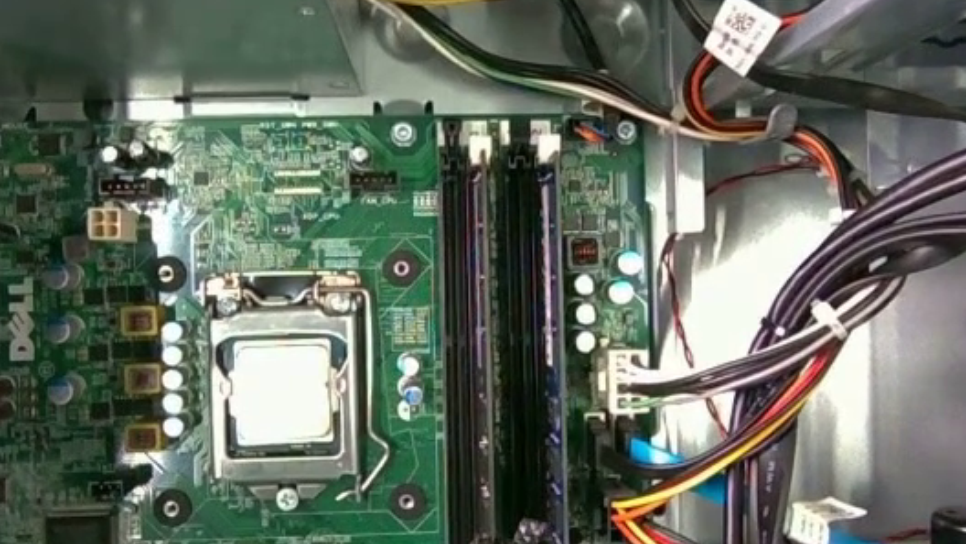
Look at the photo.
### If the left and right halves of the photo were swapped, would the part of the motherboard seen at 222,383 end up in the right half?
Yes.

### Poking the motherboard seen at 222,383 so it moves away from the image's vertical centre line: left or right side?
Right.

### Which side, right or left, should the arm veer to deliberately nudge the CPU socket seen at 284,336?
Left.

### The CPU socket seen at 284,336 gets reached by a sideways scan starting at the image centre if the scan goes which way, left or right?
Left.

